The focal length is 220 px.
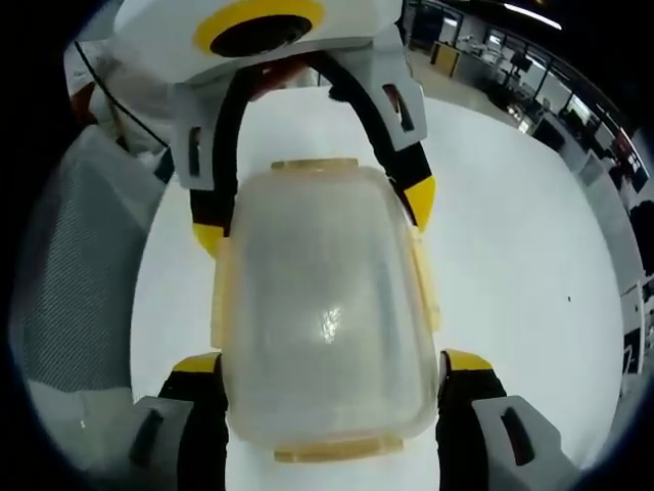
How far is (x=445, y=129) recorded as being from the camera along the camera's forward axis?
31.4cm

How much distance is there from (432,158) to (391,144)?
223mm

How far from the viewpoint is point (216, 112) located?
7.2 cm

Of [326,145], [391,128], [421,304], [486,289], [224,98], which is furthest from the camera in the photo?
[326,145]

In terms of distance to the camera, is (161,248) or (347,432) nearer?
(347,432)

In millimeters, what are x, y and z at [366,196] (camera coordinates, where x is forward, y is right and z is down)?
(184, 31, -48)

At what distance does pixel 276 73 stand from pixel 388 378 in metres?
0.207

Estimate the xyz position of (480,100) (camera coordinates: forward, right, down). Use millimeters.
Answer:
(2384, 2619, -2648)

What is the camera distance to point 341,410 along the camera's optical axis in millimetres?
118

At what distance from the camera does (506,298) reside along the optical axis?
178 millimetres

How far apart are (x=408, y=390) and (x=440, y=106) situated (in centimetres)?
53.3

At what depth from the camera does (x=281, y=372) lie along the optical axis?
5.09 inches

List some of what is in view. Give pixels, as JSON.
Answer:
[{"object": "mesh chair", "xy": [82, 266]}]

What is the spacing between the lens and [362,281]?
0.162 meters

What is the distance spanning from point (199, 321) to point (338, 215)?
0.156 m

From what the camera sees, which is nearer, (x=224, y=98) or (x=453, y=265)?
(x=224, y=98)

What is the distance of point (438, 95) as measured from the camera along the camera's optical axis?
2.115m

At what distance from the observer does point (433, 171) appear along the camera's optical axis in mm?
253
